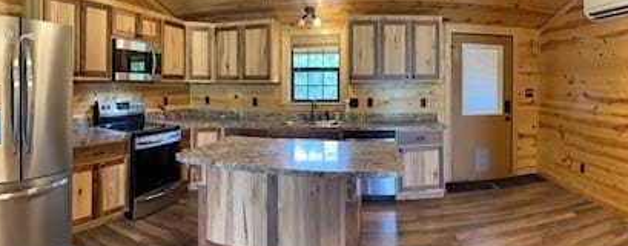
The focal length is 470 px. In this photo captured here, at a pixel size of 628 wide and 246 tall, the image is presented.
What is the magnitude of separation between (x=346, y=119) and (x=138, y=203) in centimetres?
233

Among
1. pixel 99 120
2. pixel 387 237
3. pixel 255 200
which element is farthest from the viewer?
pixel 99 120

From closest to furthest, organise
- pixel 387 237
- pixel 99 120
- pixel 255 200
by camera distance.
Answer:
pixel 255 200 < pixel 387 237 < pixel 99 120

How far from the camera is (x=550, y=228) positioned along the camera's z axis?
3827mm

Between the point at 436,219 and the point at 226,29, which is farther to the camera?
the point at 226,29

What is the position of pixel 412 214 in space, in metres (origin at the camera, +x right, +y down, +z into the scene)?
(0.94, 0.87, 4.39)

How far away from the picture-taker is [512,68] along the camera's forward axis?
581cm

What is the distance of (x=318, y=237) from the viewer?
2951 millimetres

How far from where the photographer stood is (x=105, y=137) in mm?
4057

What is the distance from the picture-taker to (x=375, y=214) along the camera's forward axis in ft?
14.5

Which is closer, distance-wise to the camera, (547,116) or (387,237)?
(387,237)

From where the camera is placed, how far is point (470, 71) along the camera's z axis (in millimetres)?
5673

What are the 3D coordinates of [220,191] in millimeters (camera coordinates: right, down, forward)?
(-615, 459, 3218)

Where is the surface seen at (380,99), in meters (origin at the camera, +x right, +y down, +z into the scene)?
(0.80, -0.28, 5.59)

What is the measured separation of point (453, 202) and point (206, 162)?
2.90 meters

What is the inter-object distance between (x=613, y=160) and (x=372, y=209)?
7.92 feet

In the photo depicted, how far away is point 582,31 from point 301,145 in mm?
3485

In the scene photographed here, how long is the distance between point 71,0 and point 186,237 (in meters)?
2.26

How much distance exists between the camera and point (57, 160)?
339 cm

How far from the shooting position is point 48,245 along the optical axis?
333 cm

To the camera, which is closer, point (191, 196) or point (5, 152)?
point (5, 152)

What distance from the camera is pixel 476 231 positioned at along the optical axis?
3812mm

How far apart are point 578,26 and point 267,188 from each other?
4.01 meters
